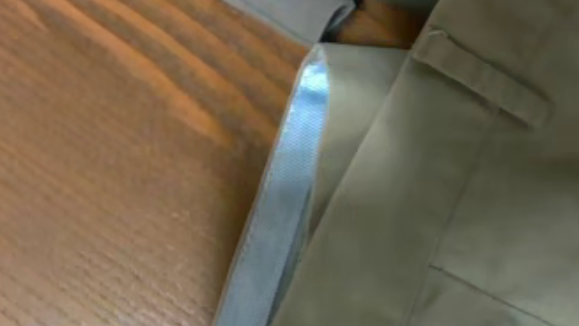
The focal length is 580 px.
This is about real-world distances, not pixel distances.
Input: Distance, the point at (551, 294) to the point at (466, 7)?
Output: about 10.1 centimeters
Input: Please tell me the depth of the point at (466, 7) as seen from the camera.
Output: about 19.2 centimeters
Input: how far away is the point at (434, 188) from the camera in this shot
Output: about 18.4 centimeters
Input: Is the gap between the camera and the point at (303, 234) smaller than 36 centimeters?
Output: yep
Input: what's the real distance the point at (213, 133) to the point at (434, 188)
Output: about 7.6 centimeters
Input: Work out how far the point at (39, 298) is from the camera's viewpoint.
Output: about 18.7 centimeters
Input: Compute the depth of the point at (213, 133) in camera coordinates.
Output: about 19.9 centimeters
